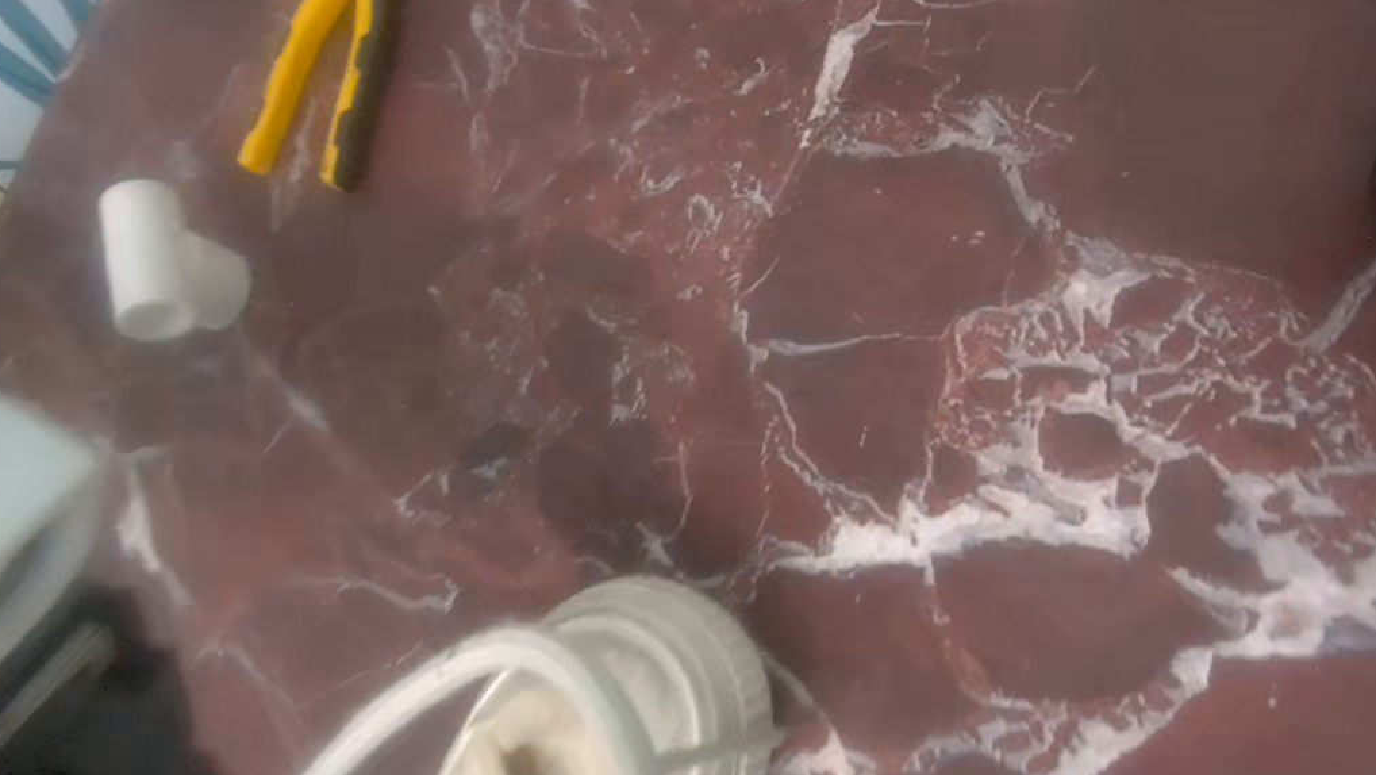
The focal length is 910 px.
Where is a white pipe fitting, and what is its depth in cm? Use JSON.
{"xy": [165, 253], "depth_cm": 40.7}
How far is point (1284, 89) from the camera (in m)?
0.277
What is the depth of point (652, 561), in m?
0.332
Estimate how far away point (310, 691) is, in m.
0.384
